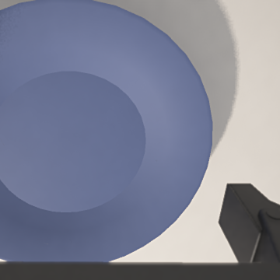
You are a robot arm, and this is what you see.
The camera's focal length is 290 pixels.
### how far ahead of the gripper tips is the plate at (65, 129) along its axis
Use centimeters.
around 10.8 centimeters

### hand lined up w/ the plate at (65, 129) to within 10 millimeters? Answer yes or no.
no

